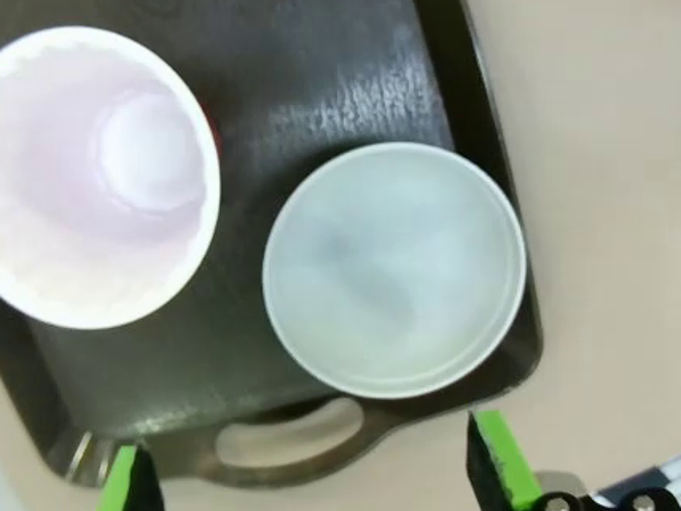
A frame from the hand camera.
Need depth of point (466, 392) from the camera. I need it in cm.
30.3 centimetres
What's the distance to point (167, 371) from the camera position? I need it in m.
0.295 metres
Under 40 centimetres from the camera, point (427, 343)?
Yes
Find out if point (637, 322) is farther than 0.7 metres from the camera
No
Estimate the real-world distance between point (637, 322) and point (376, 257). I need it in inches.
6.6 inches
